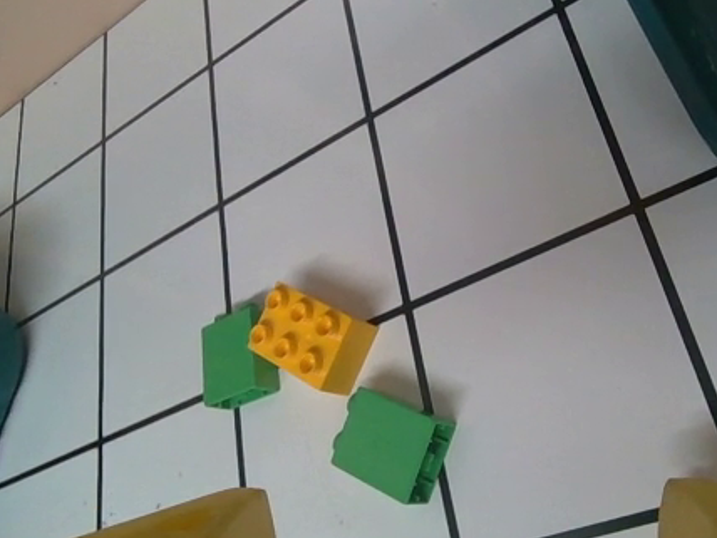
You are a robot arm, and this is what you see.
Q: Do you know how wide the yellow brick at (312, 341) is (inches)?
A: 1.2 inches
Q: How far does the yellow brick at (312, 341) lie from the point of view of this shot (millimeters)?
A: 270 millimeters
